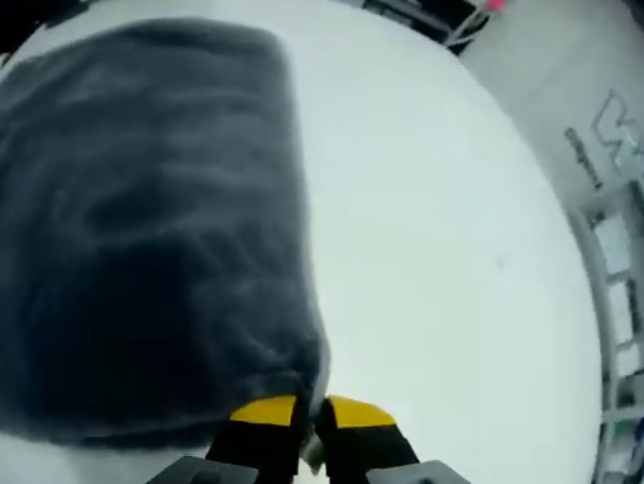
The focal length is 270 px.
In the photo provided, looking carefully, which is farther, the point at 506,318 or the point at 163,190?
the point at 506,318

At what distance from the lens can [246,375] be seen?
4.20 inches

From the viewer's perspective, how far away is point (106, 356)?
0.082 metres

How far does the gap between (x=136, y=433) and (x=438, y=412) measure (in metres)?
0.182

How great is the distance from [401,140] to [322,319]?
0.637 feet

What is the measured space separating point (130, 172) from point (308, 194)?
110 millimetres

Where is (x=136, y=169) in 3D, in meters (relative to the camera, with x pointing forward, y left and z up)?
(0.122, 0.104, 0.045)

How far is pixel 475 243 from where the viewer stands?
228mm

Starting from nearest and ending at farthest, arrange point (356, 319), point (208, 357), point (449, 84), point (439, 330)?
point (208, 357)
point (356, 319)
point (439, 330)
point (449, 84)

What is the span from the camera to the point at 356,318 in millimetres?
148

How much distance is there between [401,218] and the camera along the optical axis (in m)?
0.196

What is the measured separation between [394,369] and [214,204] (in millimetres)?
140

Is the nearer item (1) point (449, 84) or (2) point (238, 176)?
(2) point (238, 176)

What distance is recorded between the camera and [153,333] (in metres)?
0.097

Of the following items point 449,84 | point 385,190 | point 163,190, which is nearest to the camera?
point 163,190

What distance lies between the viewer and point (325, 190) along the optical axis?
0.176m

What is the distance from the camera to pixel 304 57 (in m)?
0.252

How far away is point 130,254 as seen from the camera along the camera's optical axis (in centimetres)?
10.5

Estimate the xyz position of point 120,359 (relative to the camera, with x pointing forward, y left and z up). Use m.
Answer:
(0.085, 0.088, -0.049)

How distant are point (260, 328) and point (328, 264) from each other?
55 mm

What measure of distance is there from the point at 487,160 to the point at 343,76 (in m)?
0.242

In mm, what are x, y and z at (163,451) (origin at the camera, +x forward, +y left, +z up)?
(80, 73, -95)

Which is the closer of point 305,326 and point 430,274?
point 305,326
